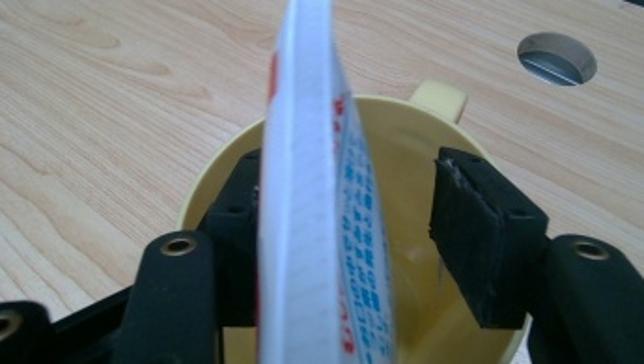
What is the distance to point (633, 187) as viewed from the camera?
0.213 metres

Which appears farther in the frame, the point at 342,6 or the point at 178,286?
the point at 342,6

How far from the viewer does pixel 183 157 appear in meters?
0.231

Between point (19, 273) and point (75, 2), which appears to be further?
point (75, 2)

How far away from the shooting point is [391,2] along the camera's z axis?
29.4 cm

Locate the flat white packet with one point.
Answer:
(323, 223)

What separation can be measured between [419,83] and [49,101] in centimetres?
23.5

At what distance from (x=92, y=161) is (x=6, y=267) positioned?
67 mm

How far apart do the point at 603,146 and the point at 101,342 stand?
257 mm

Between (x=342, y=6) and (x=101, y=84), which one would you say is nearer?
(x=101, y=84)

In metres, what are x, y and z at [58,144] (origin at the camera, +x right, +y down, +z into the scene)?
(-0.156, -0.022, 0.239)

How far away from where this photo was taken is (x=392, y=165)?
0.135m

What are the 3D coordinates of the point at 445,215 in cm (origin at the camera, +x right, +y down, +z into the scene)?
(2.8, 0.8, 9.4)

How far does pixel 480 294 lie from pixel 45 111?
0.275m

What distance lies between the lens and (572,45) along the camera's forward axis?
270mm

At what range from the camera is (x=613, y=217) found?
205 millimetres

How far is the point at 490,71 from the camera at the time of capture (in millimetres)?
257

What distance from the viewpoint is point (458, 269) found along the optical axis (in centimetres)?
8.9
